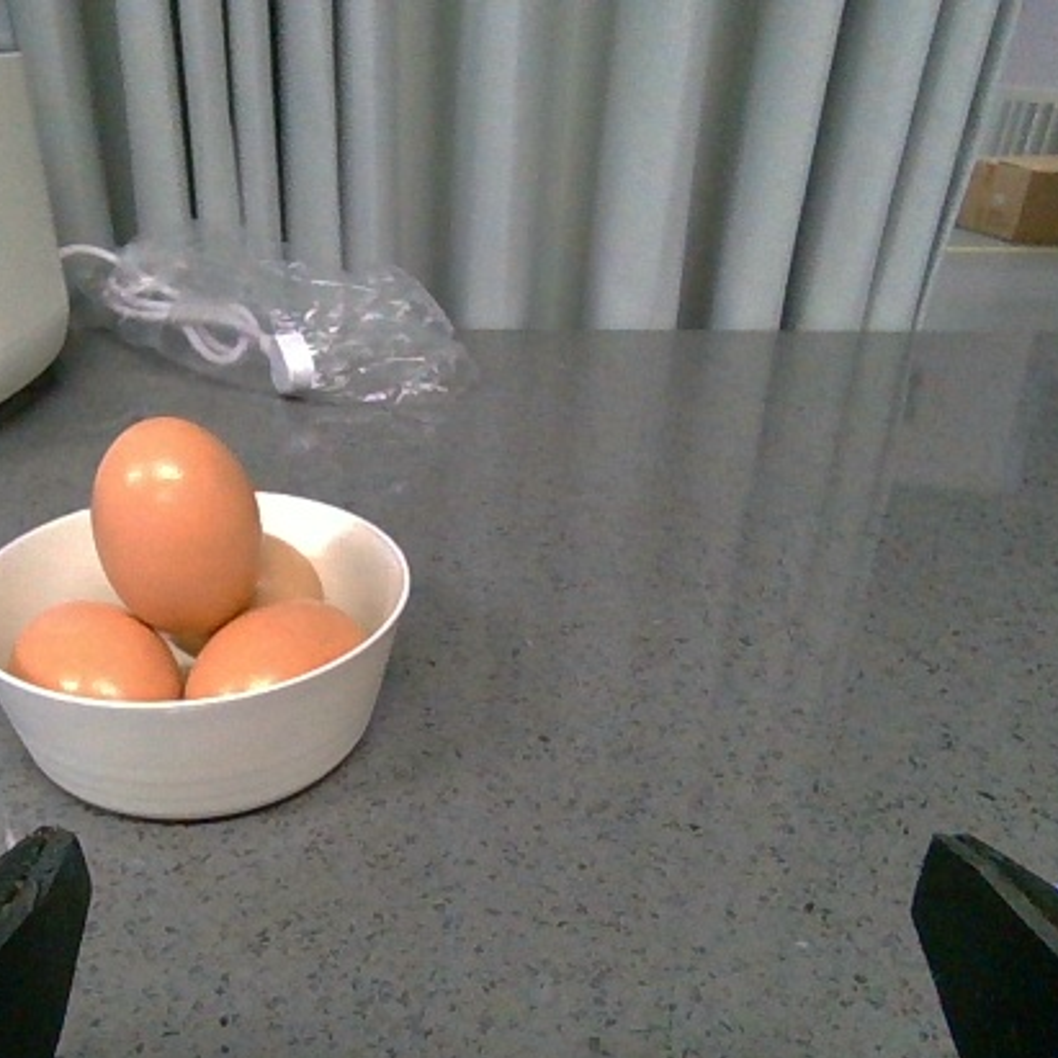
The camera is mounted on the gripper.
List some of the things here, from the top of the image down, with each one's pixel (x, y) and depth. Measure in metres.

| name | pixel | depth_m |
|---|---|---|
| clear plastic bag | [217, 307] | 0.591 |
| brown egg | [176, 518] | 0.252 |
| brown egg | [284, 639] | 0.258 |
| brown egg | [75, 647] | 0.255 |

